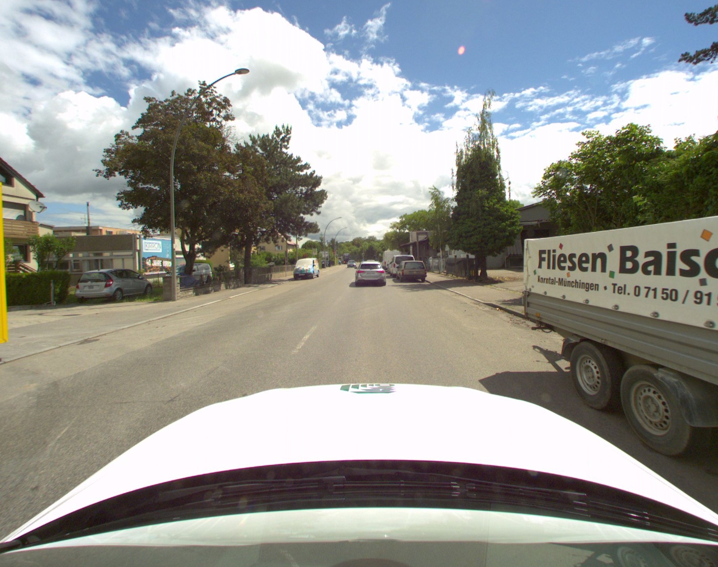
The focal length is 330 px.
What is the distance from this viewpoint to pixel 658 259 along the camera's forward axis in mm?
2500

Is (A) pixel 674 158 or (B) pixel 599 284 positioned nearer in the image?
(B) pixel 599 284

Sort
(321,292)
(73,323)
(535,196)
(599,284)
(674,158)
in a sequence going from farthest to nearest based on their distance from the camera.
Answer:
(321,292), (535,196), (73,323), (674,158), (599,284)

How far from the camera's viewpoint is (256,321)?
8882mm

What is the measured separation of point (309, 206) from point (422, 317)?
19.9 metres

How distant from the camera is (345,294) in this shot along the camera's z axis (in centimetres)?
1524

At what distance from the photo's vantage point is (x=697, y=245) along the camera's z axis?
219cm

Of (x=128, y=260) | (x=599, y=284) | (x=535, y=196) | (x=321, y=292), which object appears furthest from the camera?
(x=128, y=260)

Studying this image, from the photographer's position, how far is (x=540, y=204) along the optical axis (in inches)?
463

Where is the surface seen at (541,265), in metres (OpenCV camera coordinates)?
(2.33, -0.23, 4.25)

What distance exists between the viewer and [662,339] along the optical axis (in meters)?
2.52

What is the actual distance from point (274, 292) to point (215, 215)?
6.21 metres

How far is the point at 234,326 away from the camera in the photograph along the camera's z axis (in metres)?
8.47

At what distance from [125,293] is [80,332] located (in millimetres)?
9885

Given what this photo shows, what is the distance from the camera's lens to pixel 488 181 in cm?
1929

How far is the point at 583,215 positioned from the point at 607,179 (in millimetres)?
1398

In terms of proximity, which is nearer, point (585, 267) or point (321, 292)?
point (585, 267)

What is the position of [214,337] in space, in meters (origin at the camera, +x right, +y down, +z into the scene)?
(-3.03, 1.10, 7.17)

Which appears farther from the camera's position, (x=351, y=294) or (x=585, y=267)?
(x=351, y=294)

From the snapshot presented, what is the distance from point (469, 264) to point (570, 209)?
9341 mm

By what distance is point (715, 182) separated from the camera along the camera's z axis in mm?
5338

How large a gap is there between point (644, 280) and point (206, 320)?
9.55 metres

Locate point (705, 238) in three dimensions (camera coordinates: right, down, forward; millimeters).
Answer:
(2253, -287, 2134)
